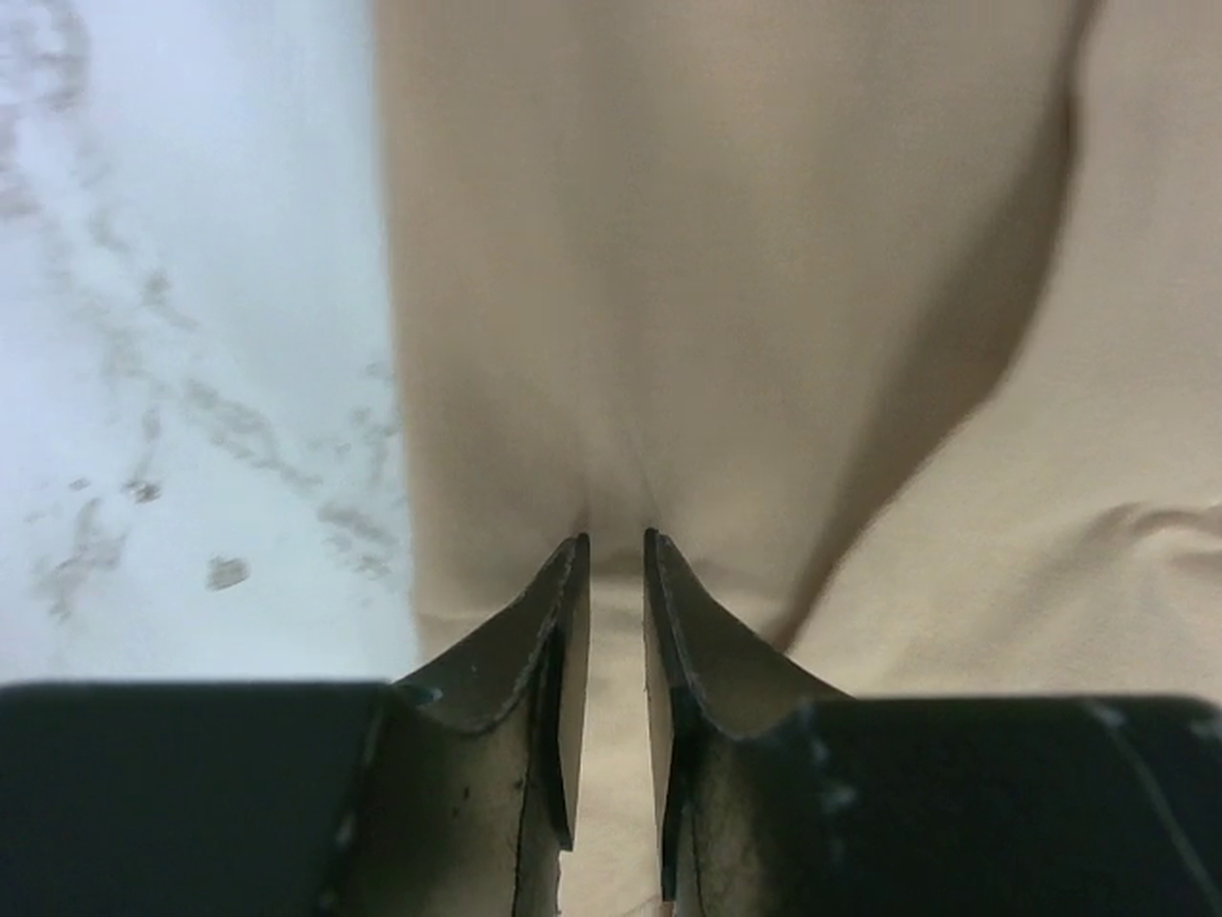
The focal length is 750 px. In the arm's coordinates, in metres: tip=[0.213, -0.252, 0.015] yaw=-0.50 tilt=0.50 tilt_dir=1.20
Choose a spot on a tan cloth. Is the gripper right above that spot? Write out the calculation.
Tan cloth: pixel (722, 249)
Where the gripper would land: (615, 542)
Error right in the picture: about 0.019 m
Error up in the picture: about 0.058 m
Picture right, in the arm's axes = (cos(yaw), sin(yaw)) = (cos(-0.50), sin(-0.50)) = (0.878, -0.479)
Picture up, in the arm's axes = (-sin(yaw), cos(yaw)) = (0.479, 0.878)
Move = error right * picture right + error up * picture up = 0.019 * (0.878, -0.479) + 0.058 * (0.479, 0.878) = (0.044, 0.042) m
New position = tip + move = (0.213, -0.252) + (0.044, 0.042) = (0.257, -0.210) m
Length of the move = sqrt(0.044^2 + 0.042^2) = 0.061 m
Lined up (within 0.02 m)? 0.061 >= 0.02, so no
